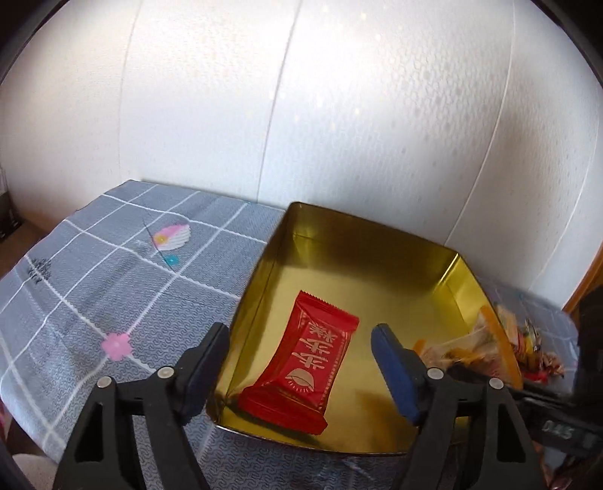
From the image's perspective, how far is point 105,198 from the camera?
316 mm

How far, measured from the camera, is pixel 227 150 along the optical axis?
377 millimetres

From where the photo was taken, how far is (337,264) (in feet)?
0.976

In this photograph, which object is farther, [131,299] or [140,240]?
[140,240]

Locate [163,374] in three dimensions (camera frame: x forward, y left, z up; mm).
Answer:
(67, 50, -40)

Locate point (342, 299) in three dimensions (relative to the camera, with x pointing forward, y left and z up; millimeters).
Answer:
(250, -47, -39)

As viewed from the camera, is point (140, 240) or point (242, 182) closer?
point (140, 240)

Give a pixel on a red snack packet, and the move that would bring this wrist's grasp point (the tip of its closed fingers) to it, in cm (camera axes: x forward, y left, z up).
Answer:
[309,362], offset (2.4, -0.7, -3.5)

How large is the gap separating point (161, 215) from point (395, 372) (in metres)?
0.356

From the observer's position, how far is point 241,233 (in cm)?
31.0

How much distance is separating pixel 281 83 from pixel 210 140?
16.8cm

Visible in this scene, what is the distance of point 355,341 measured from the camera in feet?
0.683

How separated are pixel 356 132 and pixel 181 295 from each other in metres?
0.348

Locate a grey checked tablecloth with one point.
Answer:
(94, 287)

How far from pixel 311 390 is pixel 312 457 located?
52 millimetres

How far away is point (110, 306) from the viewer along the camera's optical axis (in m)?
0.168

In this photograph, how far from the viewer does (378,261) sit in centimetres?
32.4

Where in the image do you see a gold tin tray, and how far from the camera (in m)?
[377, 271], 0.303 m

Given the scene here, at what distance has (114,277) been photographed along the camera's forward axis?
194 mm
